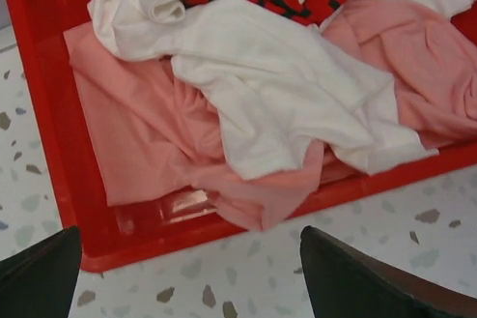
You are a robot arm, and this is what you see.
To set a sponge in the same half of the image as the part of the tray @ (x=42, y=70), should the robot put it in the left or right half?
left

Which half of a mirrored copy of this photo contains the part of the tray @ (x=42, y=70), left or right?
right

